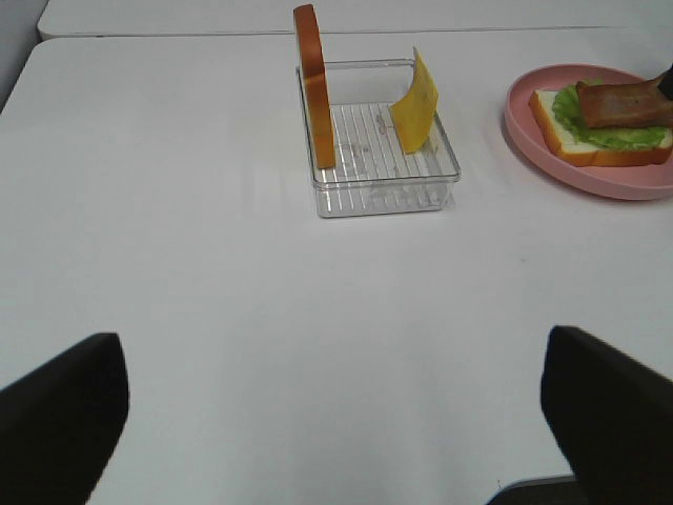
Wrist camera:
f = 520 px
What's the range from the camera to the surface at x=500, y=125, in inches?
22.7 in.

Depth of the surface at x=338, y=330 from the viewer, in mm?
399 mm.

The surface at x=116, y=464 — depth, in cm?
33.1 cm.

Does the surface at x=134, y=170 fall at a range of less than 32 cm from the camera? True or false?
False.

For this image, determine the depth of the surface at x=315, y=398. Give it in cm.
36.3 cm.

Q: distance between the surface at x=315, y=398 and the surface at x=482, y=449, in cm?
11.5 cm.

